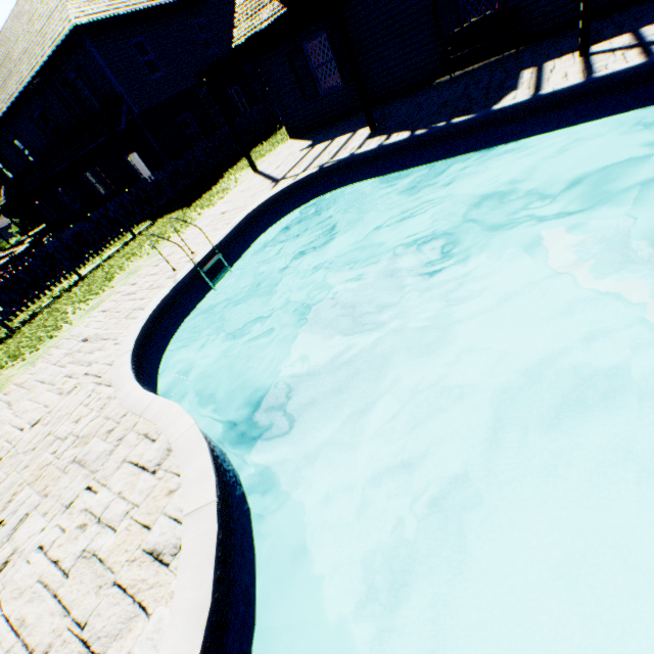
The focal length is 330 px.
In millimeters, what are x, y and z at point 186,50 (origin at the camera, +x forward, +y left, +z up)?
(18406, 7909, 15559)

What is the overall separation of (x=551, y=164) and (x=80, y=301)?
12173mm

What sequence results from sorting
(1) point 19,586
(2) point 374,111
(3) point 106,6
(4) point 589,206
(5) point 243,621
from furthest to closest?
(3) point 106,6 → (2) point 374,111 → (4) point 589,206 → (1) point 19,586 → (5) point 243,621

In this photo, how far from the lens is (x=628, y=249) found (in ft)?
18.7

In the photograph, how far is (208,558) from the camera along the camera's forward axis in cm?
242

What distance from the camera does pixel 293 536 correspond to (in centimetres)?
394

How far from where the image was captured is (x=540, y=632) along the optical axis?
3.22 meters

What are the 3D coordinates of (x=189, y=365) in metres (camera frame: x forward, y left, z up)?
(7.00, 2.94, -0.82)

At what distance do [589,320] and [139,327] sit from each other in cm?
777

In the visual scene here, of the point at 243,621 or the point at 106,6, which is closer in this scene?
the point at 243,621

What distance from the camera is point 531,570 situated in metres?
3.55

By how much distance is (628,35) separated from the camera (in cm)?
657

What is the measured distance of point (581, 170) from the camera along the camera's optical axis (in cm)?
668

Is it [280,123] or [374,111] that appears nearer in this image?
[374,111]

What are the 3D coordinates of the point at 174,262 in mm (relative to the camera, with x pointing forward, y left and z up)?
(8203, 3832, 1628)

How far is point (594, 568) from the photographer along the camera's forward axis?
3.38m

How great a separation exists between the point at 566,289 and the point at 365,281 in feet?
14.3

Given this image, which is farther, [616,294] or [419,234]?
[419,234]

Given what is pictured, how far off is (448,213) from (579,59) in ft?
12.2

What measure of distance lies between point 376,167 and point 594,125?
14.2ft

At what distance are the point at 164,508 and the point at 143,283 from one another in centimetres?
644

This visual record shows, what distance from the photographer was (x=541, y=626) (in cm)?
324

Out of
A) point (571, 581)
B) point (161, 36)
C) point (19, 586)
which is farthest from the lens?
point (161, 36)
